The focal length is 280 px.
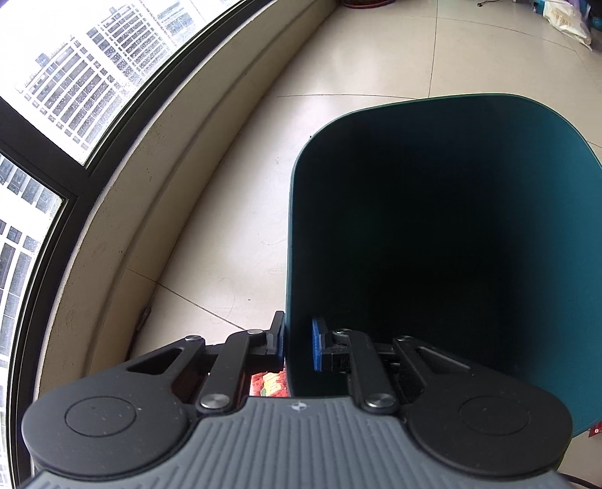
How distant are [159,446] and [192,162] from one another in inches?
25.02

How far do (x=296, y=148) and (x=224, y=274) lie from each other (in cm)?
30.2

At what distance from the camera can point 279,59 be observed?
0.72 meters

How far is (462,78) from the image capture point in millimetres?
498

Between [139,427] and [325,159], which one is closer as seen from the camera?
[139,427]

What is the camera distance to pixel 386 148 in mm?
185

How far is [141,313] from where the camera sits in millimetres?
551

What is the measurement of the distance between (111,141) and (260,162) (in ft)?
1.09

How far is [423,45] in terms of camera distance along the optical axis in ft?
1.94

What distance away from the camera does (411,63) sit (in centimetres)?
57.1

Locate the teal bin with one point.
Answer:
(489, 157)

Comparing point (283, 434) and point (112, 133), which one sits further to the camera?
point (112, 133)

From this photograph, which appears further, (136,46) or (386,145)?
(136,46)

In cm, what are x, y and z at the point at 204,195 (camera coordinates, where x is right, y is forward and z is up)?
(-22.9, 63.0, 13.5)

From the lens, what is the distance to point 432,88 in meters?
0.51

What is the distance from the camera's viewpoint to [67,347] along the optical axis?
1.286 feet

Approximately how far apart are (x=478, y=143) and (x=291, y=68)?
0.76 m

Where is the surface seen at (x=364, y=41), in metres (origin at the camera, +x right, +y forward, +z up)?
(0.191, 0.684, 0.657)
